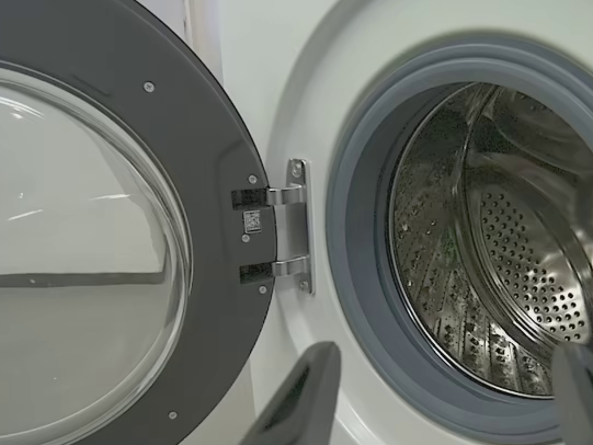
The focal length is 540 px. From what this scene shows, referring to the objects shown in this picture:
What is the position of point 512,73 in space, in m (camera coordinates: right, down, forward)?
(0.148, -0.105, 0.371)

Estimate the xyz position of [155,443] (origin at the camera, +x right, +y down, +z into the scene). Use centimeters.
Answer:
(-13.6, 21.1, 52.9)

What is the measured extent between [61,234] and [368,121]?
10.23 inches

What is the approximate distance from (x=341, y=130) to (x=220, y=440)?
0.684 meters

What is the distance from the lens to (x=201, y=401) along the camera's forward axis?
54.4 cm

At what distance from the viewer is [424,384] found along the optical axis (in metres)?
0.499

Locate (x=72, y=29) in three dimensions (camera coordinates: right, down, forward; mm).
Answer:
(-158, -137, 465)

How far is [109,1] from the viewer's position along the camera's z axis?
18.63 inches

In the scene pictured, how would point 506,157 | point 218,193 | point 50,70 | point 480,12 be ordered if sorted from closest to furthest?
point 480,12, point 50,70, point 218,193, point 506,157

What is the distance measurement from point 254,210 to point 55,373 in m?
0.219

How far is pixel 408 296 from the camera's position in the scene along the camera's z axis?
60.2 centimetres

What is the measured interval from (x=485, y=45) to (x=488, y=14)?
0.065 ft

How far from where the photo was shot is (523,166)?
2.467 feet

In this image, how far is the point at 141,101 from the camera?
0.490 meters

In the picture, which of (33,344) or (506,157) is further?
(506,157)

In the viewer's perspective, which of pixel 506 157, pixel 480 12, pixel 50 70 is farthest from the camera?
pixel 506 157

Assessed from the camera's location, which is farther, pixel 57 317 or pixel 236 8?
pixel 236 8

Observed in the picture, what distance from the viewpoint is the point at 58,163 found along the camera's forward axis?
46.2cm

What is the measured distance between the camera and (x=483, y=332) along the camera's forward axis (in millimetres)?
749

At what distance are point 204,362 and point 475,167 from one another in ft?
1.650

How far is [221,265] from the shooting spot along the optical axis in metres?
0.535

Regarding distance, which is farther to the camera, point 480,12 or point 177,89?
point 177,89

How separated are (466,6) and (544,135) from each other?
0.380 meters
